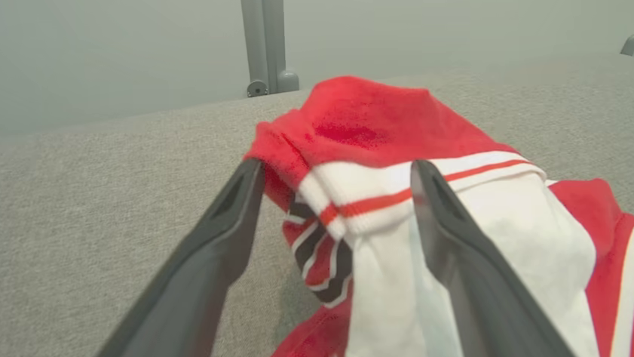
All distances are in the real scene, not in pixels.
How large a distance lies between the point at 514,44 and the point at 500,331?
89.0cm

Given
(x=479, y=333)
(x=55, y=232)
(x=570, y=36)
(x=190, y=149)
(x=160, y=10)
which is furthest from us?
(x=570, y=36)

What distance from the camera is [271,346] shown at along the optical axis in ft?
0.521

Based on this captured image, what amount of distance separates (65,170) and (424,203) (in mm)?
229

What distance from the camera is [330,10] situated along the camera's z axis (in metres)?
0.587

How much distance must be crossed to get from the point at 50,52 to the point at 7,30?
0.163 feet

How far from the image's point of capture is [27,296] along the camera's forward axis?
0.169 meters

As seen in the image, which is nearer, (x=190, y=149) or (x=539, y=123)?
(x=190, y=149)

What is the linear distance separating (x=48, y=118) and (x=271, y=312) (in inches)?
20.88

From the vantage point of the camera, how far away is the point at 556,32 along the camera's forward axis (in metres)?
0.810

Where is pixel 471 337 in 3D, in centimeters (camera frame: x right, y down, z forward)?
(3.0, 3.0, 7.2)

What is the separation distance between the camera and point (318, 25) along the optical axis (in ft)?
1.951

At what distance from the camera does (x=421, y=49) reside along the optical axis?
705 mm

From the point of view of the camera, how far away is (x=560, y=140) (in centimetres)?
28.1

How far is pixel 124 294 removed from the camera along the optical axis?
0.567ft

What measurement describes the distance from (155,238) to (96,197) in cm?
5.2

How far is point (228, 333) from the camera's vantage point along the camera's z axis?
0.163 metres

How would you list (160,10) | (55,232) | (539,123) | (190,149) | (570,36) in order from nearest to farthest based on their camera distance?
(55,232), (190,149), (539,123), (160,10), (570,36)

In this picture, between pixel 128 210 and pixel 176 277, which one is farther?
pixel 128 210

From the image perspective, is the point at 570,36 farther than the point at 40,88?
Yes

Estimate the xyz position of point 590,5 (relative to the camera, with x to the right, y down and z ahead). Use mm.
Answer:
(638, -401, 801)

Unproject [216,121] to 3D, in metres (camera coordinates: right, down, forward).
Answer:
(-0.076, -0.044, 0.282)

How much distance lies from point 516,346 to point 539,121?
11.62 inches
